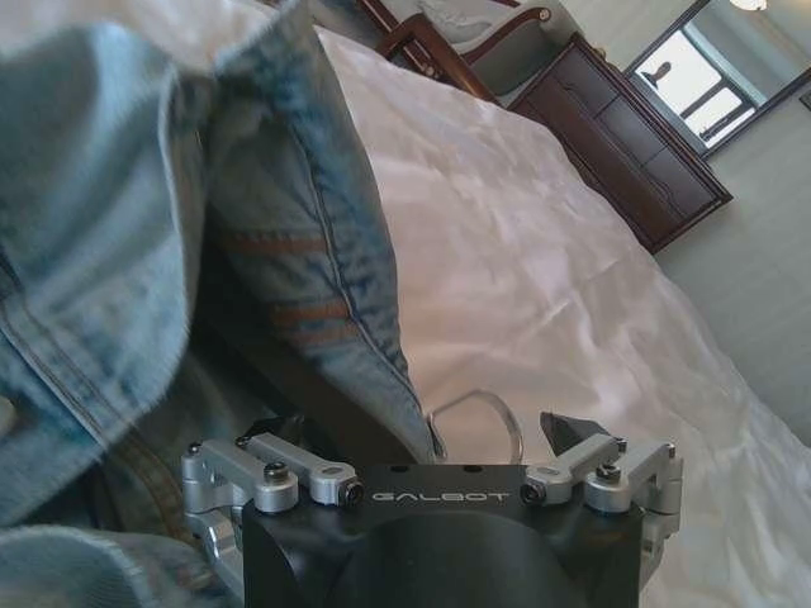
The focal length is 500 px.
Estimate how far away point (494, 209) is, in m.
0.64
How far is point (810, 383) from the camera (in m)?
2.60
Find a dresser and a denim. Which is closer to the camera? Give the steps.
Dresser: pixel (629, 155), depth ≈ 252.5 cm
Denim: pixel (131, 148), depth ≈ 17.4 cm
Depths: 17.4 < 252.5
Answer: denim
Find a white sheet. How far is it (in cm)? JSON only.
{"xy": [536, 303], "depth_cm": 51.5}
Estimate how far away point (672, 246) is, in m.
2.80
